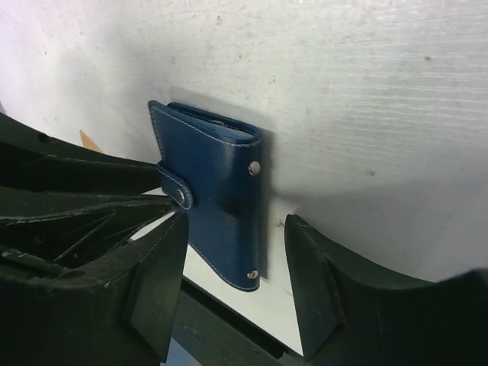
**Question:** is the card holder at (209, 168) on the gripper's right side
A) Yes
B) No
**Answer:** B)

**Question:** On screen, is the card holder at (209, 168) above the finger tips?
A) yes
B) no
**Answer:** A)

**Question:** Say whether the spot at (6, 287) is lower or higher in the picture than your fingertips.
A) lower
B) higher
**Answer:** A)

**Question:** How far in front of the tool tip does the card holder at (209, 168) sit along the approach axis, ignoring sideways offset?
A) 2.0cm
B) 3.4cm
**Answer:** A)

